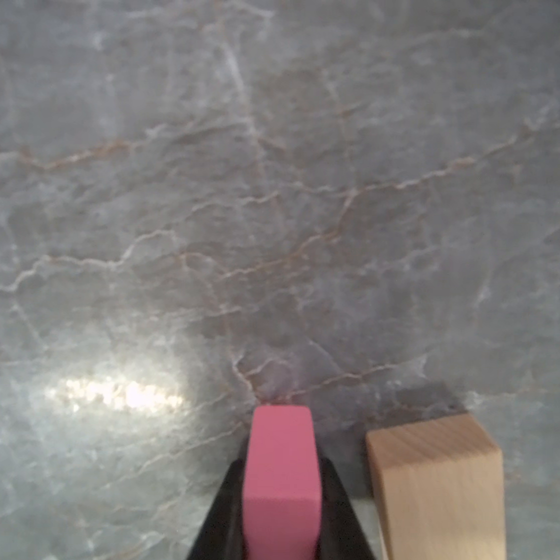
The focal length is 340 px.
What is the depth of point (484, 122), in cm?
7.4
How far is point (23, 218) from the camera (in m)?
0.079
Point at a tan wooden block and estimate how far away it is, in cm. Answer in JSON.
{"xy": [435, 461], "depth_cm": 8.1}
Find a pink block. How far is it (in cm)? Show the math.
Location: (281, 471)
Edge pixels: (243, 503), (321, 503)
Apparent span = 321 - 243 = 78 px
True span ≈ 1.6 cm
Depth = focal length · true span / apparent span = 340 · 1.6 / 78 = 7.0 cm
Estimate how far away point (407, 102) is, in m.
0.073
